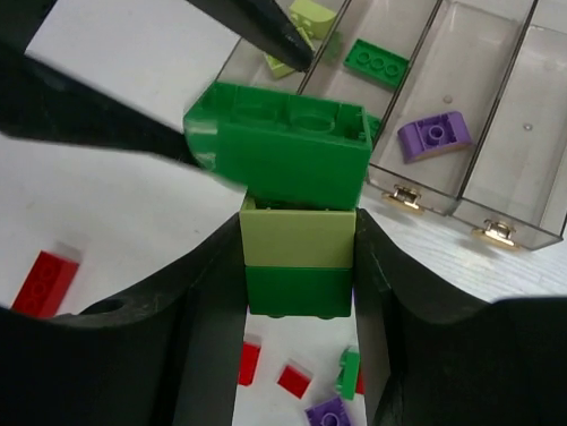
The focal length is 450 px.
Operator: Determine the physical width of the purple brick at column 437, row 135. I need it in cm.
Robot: 3.6cm
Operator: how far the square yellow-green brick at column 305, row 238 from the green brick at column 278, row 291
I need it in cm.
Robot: 2.2cm
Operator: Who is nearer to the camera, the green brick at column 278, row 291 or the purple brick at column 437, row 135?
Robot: the green brick
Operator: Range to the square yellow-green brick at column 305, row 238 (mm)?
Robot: 127mm
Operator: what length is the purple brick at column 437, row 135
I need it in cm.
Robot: 6.1cm
